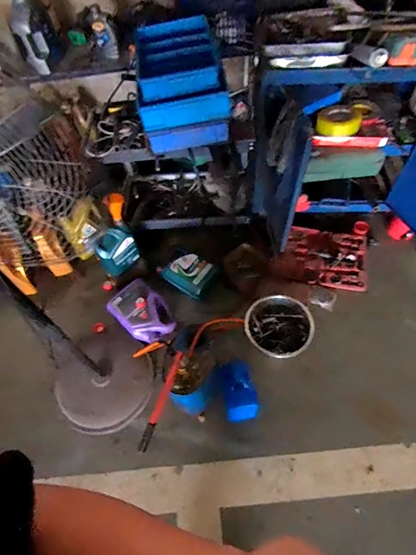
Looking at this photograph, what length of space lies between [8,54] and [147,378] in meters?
1.619

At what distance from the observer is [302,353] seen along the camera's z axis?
1.418 meters

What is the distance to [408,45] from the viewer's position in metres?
1.076

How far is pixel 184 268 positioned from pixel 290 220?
0.512 m

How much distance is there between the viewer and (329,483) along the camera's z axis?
123.1cm

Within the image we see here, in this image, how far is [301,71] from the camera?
116.8 centimetres

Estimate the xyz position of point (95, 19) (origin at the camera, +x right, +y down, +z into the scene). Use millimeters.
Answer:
(-498, -1143, 1565)

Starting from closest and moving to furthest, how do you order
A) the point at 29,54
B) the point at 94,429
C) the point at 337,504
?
the point at 337,504, the point at 94,429, the point at 29,54

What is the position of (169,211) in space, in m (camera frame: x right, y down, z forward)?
(-0.204, -0.345, 1.853)

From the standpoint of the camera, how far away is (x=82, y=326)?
1.798 m

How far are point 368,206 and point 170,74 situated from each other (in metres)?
1.094

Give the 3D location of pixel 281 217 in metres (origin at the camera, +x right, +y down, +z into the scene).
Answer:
(0.291, -0.237, 1.391)

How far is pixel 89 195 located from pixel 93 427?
0.973 m

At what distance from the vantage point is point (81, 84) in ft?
6.324

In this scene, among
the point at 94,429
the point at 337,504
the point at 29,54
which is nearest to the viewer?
the point at 337,504

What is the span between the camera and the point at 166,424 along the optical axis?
4.394 feet

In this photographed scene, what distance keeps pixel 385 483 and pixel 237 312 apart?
858mm

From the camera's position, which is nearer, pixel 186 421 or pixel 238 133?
pixel 186 421

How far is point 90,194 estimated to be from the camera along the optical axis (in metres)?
1.575

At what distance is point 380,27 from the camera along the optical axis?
1.074 metres

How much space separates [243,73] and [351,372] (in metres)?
1.789

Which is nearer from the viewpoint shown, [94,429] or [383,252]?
[94,429]

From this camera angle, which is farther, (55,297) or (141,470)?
(55,297)
